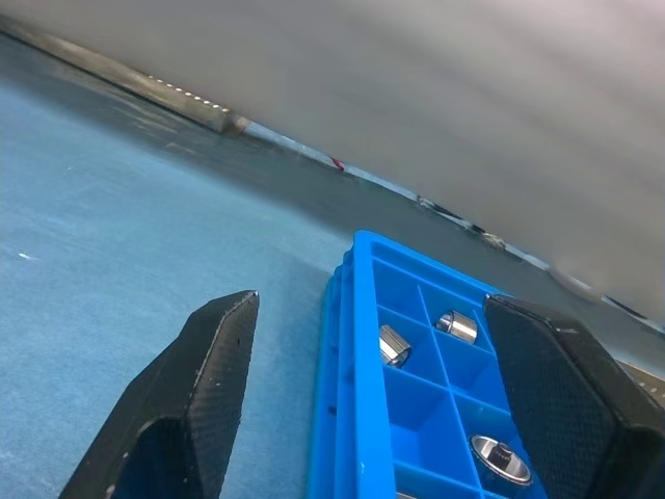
Determine the distance from the surface at column 312, row 340 to the surface at column 295, row 349. Roughly is fine.
2 centimetres
Determine the distance from the surface at column 20, row 345 to the surface at column 322, row 295. Roughly is fine.
19 centimetres
Determine the distance from the surface at column 96, row 224 to the surface at column 275, row 455. Roughly is fine.
19 centimetres
